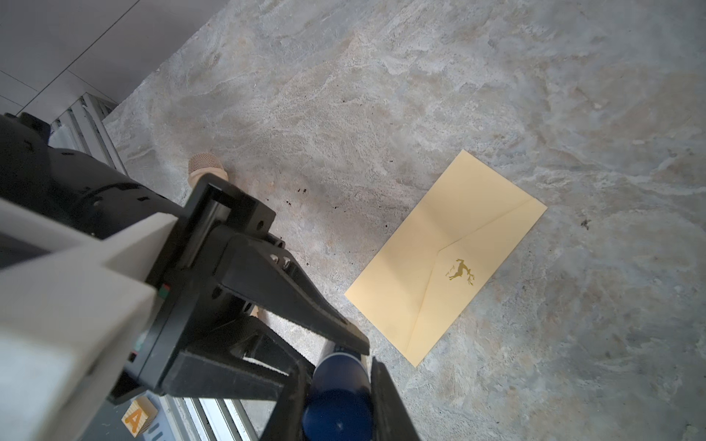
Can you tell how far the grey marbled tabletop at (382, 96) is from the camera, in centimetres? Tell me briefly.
Depth: 33.8 cm.
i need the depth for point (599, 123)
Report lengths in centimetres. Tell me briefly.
The depth is 27.8 cm.
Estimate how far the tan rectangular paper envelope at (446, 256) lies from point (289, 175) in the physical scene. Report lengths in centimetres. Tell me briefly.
Around 22.9 cm.
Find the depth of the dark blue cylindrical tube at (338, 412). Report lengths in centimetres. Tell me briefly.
Roughly 7.8 cm.
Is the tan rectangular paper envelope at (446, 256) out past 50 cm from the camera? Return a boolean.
False
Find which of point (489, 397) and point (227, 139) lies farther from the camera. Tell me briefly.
I think point (227, 139).
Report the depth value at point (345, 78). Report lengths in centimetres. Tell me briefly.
I'd estimate 35.5 cm.
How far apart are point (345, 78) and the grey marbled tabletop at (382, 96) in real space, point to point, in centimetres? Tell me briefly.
That's roughly 6.3 cm.
